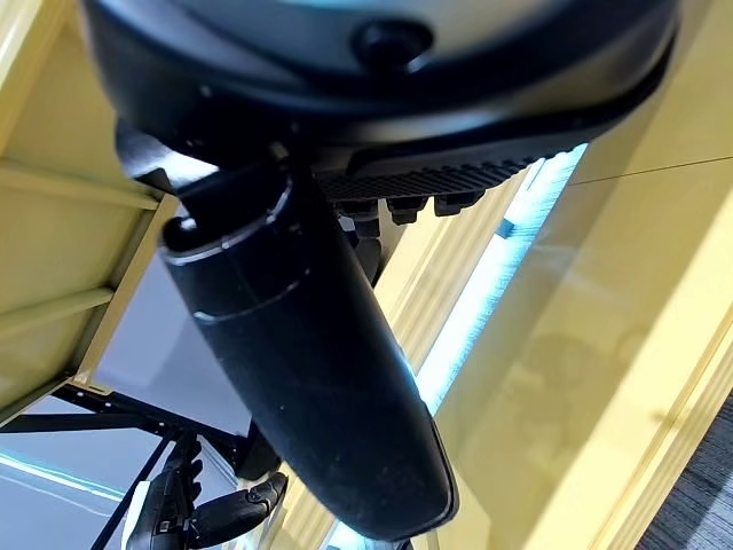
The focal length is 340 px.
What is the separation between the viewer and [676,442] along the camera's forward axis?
0.416 meters

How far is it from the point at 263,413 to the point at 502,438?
660 millimetres

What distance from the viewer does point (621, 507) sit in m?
0.428

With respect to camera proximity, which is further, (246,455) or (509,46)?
(246,455)

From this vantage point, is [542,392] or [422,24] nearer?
[422,24]

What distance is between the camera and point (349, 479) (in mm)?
84

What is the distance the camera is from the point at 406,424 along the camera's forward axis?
0.086m

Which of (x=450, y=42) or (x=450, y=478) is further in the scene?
(x=450, y=478)

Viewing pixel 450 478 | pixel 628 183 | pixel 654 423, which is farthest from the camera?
pixel 628 183

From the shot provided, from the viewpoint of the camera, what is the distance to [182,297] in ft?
0.224

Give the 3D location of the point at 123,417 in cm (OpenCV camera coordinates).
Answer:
(-51.4, 27.7, 73.5)

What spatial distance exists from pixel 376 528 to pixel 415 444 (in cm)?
2.4

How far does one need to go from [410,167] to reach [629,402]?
56.7cm

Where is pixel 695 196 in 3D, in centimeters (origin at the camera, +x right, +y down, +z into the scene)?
(49.4, -13.5, 51.4)

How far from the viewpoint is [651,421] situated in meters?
0.441

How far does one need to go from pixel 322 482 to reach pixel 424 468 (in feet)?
0.087

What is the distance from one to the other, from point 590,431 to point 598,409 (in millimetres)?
33

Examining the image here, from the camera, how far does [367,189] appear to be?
0.246 ft

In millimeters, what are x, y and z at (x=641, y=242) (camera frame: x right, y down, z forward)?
(446, -72, 559)

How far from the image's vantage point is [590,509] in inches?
18.00

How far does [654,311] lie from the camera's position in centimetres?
49.9

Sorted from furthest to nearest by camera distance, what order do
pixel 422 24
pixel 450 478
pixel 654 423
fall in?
pixel 654 423, pixel 450 478, pixel 422 24

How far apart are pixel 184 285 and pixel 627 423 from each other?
58.5cm
